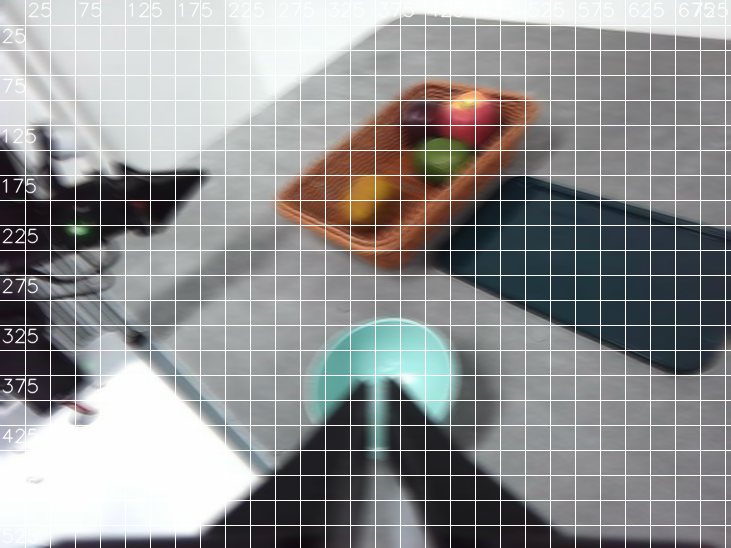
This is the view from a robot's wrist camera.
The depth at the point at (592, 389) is 41 cm.
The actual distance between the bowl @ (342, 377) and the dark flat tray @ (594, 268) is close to 26 cm.
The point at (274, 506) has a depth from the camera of 7 cm.
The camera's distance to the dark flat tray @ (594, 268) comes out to 49 cm.
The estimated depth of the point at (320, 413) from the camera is 40 cm.
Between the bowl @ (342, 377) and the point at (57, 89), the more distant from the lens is the point at (57, 89).
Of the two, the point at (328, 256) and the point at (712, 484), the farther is the point at (328, 256).
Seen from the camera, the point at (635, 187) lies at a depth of 55 cm.
